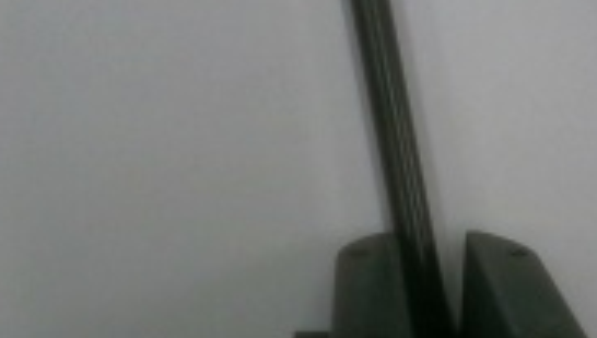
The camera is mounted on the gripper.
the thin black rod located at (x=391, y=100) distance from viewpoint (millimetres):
106
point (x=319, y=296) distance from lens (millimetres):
107
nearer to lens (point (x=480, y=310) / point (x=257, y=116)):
point (x=480, y=310)
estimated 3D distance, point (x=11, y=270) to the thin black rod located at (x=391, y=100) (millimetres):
62
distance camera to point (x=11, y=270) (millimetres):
110
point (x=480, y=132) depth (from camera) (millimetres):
106
